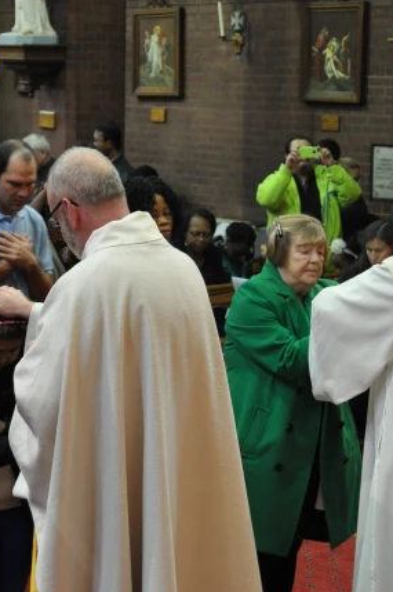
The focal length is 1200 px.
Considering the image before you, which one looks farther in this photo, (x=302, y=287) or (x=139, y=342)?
(x=302, y=287)

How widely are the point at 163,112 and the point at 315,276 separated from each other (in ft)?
32.8

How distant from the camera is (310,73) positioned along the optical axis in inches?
480

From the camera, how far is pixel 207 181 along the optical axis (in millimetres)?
13422

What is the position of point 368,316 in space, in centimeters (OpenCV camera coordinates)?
(50, 6, 352)

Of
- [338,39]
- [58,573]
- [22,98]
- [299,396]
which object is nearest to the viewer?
[58,573]

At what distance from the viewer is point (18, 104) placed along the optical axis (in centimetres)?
1506

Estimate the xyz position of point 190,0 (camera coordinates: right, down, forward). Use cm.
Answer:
(-6, -332, 1336)

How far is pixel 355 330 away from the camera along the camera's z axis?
3539 millimetres

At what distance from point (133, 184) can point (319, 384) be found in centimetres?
189

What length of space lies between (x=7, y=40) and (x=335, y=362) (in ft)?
26.9

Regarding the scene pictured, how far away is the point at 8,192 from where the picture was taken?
4.87 meters

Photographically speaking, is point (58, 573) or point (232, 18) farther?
point (232, 18)

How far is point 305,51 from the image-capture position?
1219cm

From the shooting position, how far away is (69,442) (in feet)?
9.47

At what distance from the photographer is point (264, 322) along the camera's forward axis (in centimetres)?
400

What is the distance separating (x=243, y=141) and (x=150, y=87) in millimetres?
1645

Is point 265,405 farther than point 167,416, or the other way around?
point 265,405

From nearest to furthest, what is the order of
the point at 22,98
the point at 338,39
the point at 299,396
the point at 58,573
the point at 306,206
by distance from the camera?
1. the point at 58,573
2. the point at 299,396
3. the point at 306,206
4. the point at 338,39
5. the point at 22,98

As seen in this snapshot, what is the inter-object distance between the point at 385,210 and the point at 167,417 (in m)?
8.97

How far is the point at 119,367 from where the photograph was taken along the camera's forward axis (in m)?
2.89

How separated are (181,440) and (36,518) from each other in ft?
1.32

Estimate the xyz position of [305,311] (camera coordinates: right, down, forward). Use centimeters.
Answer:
(37, 5, 414)
